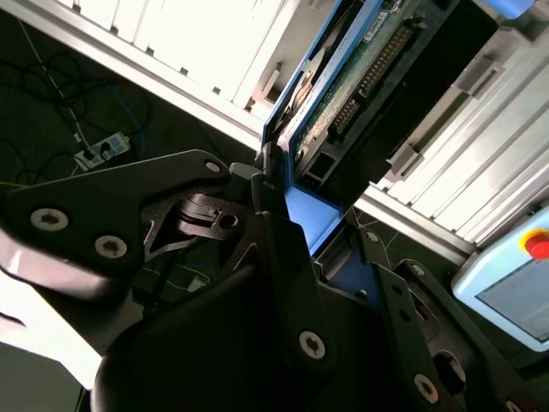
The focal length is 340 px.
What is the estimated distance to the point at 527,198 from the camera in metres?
0.428

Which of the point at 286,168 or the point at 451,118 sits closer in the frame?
the point at 286,168

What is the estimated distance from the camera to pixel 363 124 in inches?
4.50

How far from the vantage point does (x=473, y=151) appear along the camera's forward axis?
1.313 feet

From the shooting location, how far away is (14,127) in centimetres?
127.3

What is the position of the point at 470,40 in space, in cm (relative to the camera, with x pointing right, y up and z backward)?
(5.8, 4.8, -9.8)

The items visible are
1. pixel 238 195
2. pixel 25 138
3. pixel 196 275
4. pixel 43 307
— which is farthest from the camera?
pixel 196 275

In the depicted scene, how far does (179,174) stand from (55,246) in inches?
1.65

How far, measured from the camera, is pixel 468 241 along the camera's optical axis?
0.465 meters

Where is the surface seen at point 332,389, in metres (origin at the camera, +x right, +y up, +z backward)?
(0.012, -0.036, -0.066)

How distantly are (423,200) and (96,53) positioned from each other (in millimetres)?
421

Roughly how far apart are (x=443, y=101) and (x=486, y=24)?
0.300m

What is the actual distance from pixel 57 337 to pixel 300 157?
3.85 inches

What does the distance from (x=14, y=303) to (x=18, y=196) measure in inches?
0.85

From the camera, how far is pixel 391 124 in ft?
0.365

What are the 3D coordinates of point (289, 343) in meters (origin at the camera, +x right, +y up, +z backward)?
(0.003, -0.026, -0.063)

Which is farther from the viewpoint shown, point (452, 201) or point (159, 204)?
point (452, 201)

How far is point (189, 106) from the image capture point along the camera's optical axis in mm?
386

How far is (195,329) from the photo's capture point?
6.5cm

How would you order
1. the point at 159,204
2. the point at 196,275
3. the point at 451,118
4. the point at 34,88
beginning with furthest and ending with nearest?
the point at 196,275 > the point at 34,88 > the point at 451,118 > the point at 159,204

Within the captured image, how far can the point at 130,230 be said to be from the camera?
0.073 meters

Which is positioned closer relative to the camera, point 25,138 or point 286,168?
point 286,168
